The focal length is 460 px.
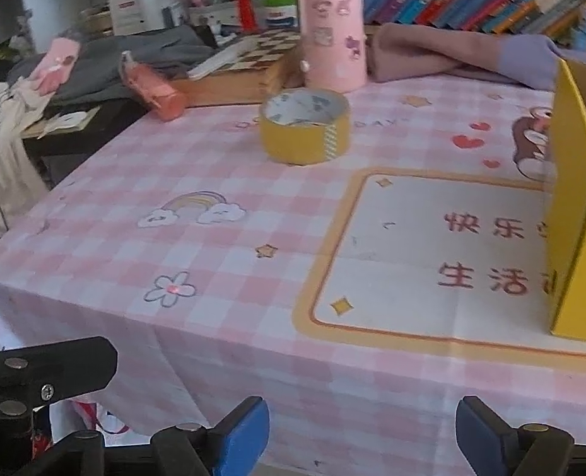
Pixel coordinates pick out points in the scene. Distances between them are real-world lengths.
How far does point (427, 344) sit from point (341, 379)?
54mm

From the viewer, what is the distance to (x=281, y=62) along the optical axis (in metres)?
0.620

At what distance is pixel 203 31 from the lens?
80.5cm

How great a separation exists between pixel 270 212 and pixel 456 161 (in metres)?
0.183

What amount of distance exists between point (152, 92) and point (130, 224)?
25.8cm

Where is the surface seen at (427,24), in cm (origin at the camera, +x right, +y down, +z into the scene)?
(21.6, -37.1, 72.4)

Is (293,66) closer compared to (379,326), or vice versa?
(379,326)

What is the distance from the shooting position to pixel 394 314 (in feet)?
0.924

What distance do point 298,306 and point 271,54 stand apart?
44.9cm

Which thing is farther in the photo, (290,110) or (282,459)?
(290,110)

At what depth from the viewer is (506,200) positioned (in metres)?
0.363

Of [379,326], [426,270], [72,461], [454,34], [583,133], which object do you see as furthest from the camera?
[454,34]

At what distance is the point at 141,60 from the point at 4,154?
0.959ft

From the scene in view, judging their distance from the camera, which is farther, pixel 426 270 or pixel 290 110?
pixel 290 110

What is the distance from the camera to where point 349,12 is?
1.765 feet

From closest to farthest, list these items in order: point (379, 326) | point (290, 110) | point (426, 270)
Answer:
point (379, 326) < point (426, 270) < point (290, 110)

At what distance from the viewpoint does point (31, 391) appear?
0.357ft

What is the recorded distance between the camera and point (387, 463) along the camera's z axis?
0.307 meters

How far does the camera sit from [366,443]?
298 millimetres

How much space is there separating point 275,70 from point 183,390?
429 millimetres

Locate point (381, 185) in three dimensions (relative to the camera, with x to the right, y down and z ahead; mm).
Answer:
(76, -46, 403)

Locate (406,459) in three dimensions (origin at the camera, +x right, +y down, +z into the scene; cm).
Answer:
(7.7, 15.4, 29.6)

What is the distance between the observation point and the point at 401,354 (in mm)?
258
